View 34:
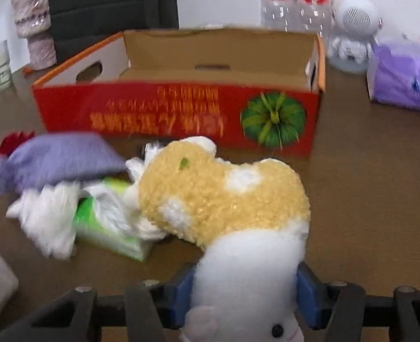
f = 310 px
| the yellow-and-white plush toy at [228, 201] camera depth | 5.4 inches |
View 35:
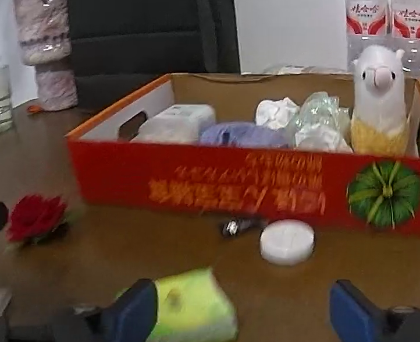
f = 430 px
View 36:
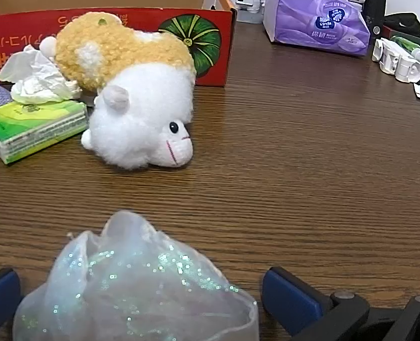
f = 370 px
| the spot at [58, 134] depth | 8.8 inches |
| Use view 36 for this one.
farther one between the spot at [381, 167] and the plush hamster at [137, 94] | the spot at [381, 167] |
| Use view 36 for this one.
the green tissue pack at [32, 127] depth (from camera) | 8.2 inches |
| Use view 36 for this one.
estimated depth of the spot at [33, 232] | 6.5 inches |
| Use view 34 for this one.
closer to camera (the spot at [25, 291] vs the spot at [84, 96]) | the spot at [25, 291] |
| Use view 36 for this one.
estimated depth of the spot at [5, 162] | 7.9 inches |
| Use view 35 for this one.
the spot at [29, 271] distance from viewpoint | 12.8 inches |
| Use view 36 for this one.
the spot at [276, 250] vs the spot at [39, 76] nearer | the spot at [276, 250] |
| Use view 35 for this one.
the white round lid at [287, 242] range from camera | 12.1 inches |
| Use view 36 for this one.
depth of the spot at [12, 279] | 4.3 inches |
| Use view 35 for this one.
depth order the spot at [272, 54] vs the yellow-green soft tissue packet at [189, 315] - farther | the spot at [272, 54] |
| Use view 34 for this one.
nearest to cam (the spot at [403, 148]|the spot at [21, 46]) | the spot at [403, 148] |
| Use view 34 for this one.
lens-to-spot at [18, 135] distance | 11.6 inches |
